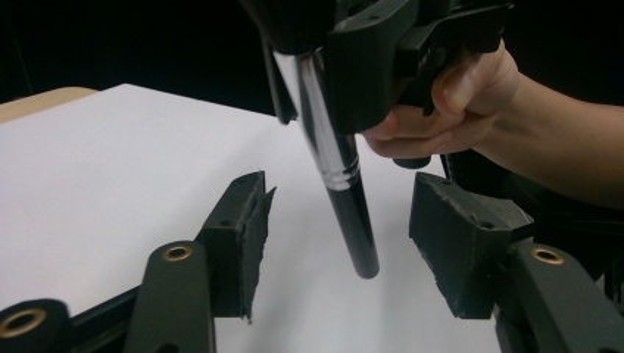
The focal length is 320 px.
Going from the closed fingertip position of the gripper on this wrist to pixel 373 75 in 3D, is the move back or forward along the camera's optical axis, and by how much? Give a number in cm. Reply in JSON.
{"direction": "back", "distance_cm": 4.3}

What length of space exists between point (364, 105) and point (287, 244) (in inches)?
7.96

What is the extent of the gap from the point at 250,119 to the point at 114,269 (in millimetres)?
287

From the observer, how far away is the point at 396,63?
0.084 metres

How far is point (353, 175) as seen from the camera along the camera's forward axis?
95 mm

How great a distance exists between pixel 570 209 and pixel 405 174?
16.2 cm

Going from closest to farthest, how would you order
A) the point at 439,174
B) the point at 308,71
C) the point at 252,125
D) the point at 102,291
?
the point at 308,71
the point at 102,291
the point at 439,174
the point at 252,125

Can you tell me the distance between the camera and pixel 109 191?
10.99 inches

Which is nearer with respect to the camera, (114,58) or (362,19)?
(362,19)

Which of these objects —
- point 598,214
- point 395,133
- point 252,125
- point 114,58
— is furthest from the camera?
point 114,58

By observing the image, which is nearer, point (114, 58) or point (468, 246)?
point (468, 246)

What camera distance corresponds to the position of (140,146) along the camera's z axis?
352mm

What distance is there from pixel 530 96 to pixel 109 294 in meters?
0.288

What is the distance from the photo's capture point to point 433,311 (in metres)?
0.226

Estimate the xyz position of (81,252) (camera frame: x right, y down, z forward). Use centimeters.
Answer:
(-16.0, 5.3, 22.0)

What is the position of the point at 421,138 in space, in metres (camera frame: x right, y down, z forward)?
(0.059, -0.020, 0.171)

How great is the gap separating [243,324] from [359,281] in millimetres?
90

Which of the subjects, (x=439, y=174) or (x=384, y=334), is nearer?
(x=384, y=334)

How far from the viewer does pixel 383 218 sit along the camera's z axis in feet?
1.010

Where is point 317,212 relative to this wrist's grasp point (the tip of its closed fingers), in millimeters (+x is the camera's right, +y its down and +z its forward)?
(-5, 26, 187)

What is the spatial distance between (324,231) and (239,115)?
10.11 inches

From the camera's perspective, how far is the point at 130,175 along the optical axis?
11.91 inches

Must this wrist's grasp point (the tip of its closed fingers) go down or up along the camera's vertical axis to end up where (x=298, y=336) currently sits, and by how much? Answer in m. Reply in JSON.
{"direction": "down", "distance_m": 0.090}

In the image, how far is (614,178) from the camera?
24.4 cm

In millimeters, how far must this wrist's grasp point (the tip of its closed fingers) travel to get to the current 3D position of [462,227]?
47

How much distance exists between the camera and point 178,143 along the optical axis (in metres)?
0.369

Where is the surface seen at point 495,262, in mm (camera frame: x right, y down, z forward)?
(41, 19, 71)
